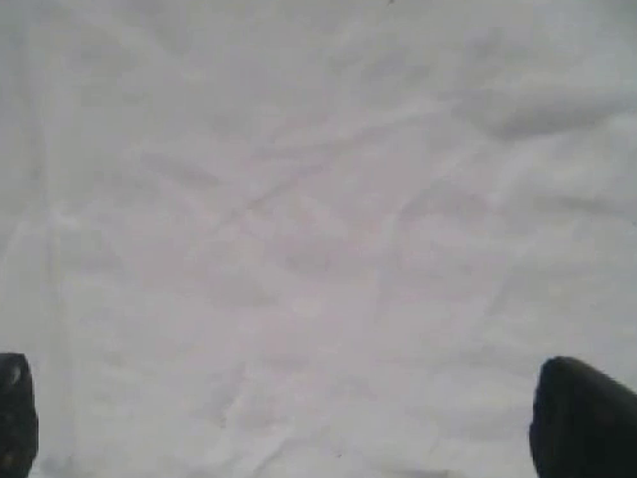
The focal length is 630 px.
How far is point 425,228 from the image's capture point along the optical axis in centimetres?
21.6

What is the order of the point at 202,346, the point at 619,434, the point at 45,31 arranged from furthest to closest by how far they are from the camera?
the point at 202,346, the point at 45,31, the point at 619,434

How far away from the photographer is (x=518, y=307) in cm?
22.8

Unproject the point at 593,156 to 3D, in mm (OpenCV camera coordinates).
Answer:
(89, -27, 211)

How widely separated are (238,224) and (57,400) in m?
0.10

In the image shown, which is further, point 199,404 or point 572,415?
point 199,404

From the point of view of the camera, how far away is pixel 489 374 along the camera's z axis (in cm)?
23.6

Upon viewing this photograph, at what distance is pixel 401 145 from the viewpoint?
0.21 m

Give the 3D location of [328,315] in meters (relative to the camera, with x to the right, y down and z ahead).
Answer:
(0.003, 0.027, 0.225)

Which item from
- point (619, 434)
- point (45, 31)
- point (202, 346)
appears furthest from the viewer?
point (202, 346)

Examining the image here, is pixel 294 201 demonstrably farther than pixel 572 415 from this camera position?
Yes

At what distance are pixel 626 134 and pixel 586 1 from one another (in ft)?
0.14

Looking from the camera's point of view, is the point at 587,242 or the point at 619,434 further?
the point at 587,242

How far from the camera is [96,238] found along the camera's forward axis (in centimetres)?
21.2

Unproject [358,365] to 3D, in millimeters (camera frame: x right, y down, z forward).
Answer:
(15, 46, 232)

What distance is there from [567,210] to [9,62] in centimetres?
18.5

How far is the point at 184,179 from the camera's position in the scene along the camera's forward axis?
20.6 cm

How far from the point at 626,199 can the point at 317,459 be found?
0.14 metres

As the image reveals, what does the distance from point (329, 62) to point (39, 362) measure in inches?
5.80

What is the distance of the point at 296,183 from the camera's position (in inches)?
8.23

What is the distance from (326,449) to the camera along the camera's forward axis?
0.24 metres

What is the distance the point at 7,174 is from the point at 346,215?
0.11 meters

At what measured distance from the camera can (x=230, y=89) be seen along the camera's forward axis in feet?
0.65
